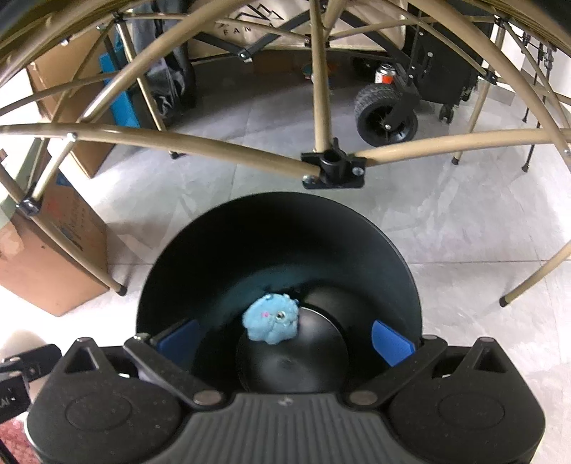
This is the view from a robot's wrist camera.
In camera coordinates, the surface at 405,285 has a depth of 19.3 centimeters.
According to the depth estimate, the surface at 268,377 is 40.3 centimeters from the camera.
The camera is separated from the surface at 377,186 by 59.2 centimeters.
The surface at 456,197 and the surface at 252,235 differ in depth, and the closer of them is the surface at 252,235.
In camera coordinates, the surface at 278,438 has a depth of 4.4 centimeters.
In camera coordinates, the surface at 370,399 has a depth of 5.6 centimeters.
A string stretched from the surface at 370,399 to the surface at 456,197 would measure 68.0 centimeters.
